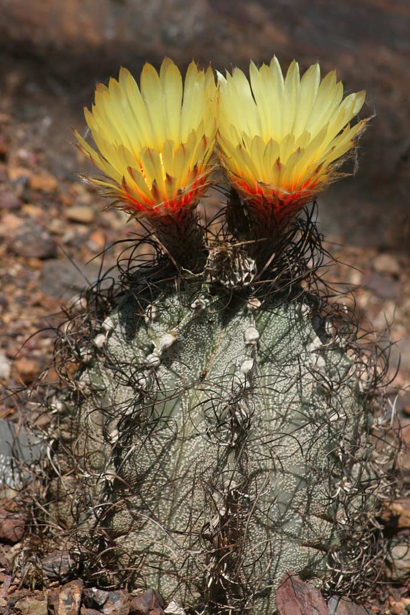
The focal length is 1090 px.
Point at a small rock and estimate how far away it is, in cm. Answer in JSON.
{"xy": [67, 278], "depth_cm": 64.3}
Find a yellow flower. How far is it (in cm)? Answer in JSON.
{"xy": [284, 133], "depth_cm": 41.9}
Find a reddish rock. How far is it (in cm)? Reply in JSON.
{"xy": [33, 242], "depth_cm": 66.1}
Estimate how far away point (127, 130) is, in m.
0.416
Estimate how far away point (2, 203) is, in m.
0.692
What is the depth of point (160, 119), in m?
0.418
